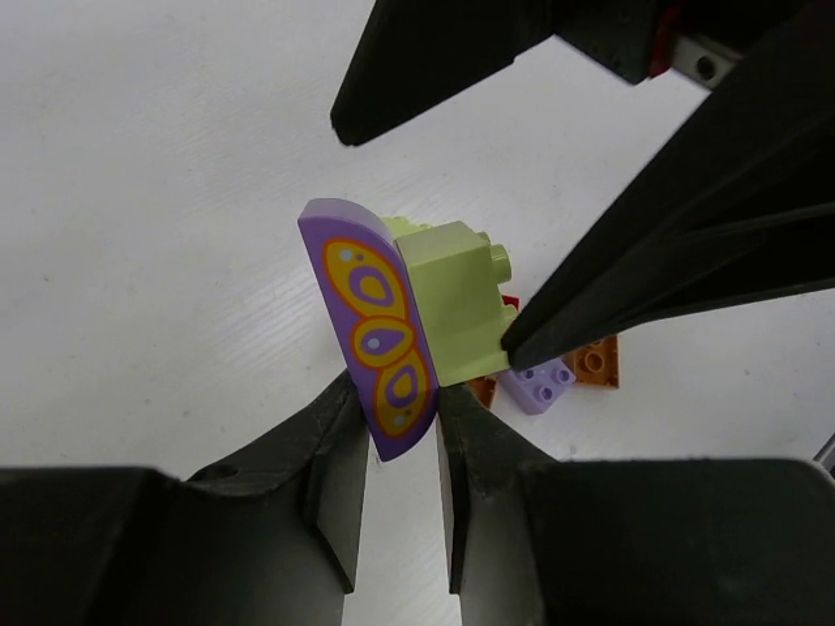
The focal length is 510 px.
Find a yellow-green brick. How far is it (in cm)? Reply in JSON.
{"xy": [457, 270], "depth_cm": 11.8}
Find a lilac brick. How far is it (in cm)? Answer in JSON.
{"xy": [535, 387], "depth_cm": 29.7}
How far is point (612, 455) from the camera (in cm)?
31.6
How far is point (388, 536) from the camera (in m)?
0.274
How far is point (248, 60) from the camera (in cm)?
32.9
